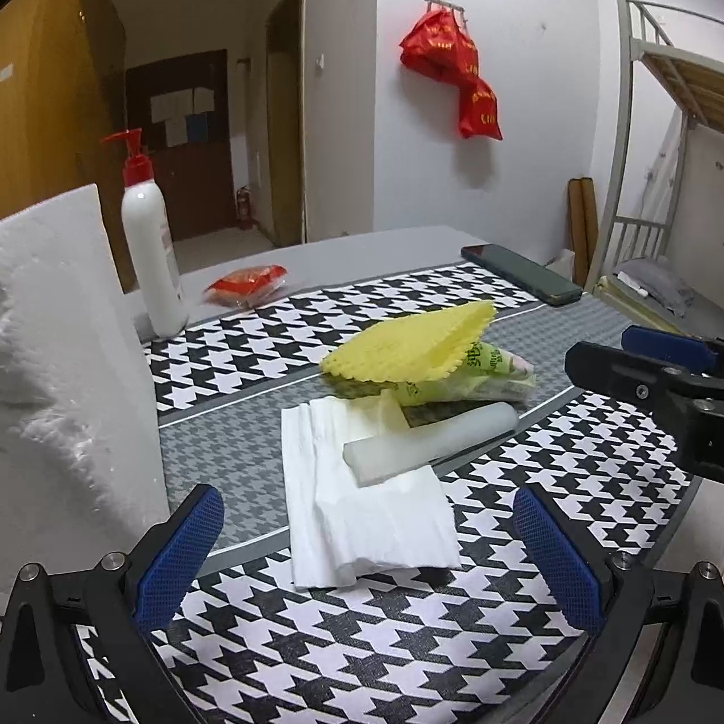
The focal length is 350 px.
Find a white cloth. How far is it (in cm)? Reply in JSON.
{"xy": [347, 531], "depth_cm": 13.7}
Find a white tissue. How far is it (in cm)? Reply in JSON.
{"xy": [71, 394], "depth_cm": 8.5}
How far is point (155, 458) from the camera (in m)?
0.172
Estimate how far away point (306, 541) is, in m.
0.151
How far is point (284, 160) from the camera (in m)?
2.205
